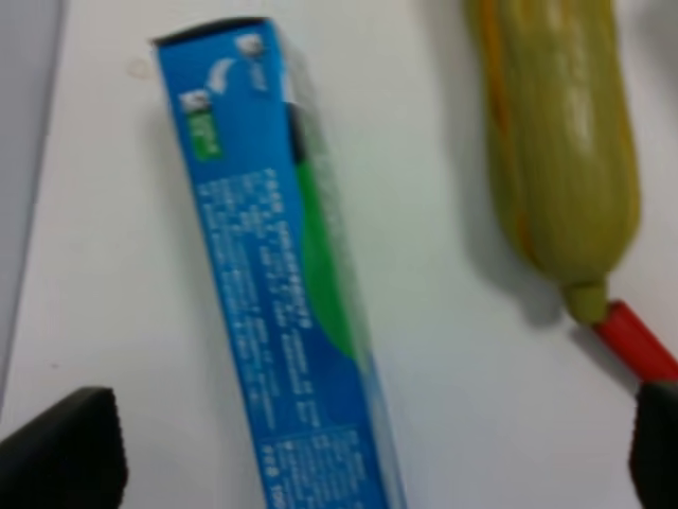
Query: Find the distance between the spot at (612, 99) and the camera. (Unit: centimetres)
Result: 21.6
Query: Distance from camera to the spot at (337, 141): does it exceed 40 centimeters? Reply YES or NO.
Result: NO
Query: Determine whether the spot at (555, 206) is positioned at a distance of less than 12 centimeters from the camera. Reply YES or NO.
Result: NO
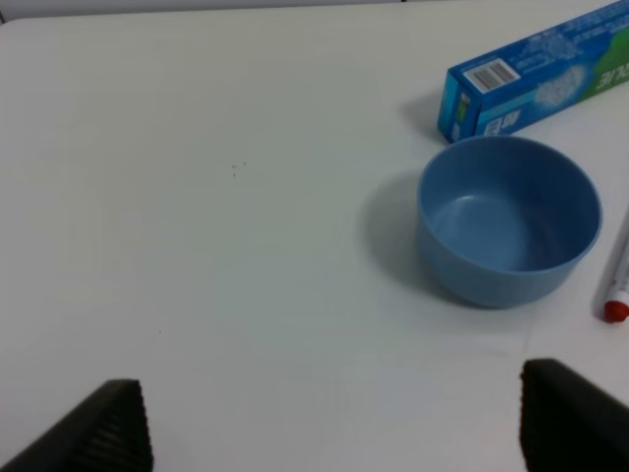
Query: Find the distance between the spot at (488, 372) and the camera. (Unit: centimetres)
Result: 39.1
Query: Distance from camera to the spot at (346, 112): does it exceed 90 centimeters? Reply YES or NO.
Result: NO
Query: Determine whether the spot at (395, 46) is positioned at a distance of less than 90 centimeters from the camera. Reply YES or NO.
Result: YES
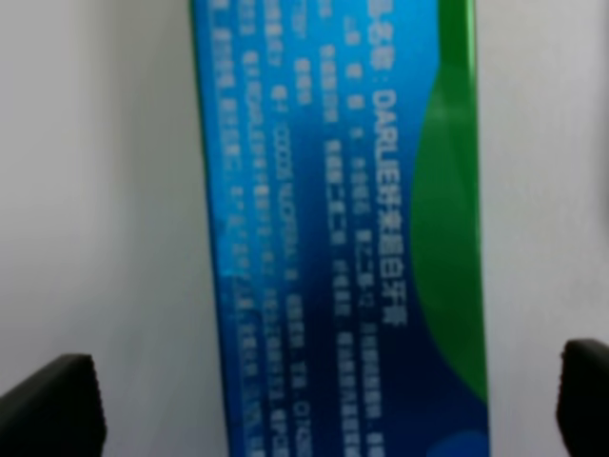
Query: Find the distance between the spot at (319, 130) and the camera. (Unit: centimetres)
Result: 8.9
Query: Distance from camera to the spot at (249, 307): does it exceed 20 centimeters? Reply YES or NO.
Result: NO
Query: Determine whether the spot at (279, 48) is positioned at a distance of less than 19 centimeters from the camera. Reply YES or NO.
Result: YES
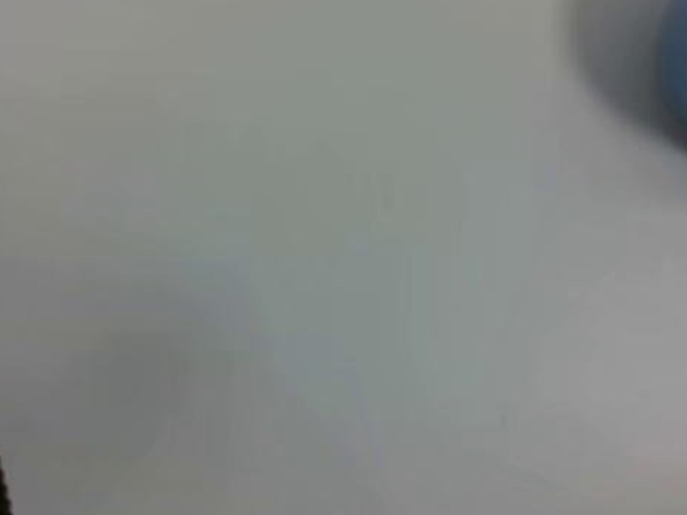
Query: Find the distance between the spot at (149, 373) and the camera. (Unit: centimetres)
Result: 35.5
Query: Distance from camera to the spot at (190, 350): does it exceed 20 centimeters? Reply YES or NO.
Result: YES
Query: Determine whether the spot at (636, 206) is positioned at a distance of less than 20 centimeters from the camera. Reply YES or NO.
Result: NO
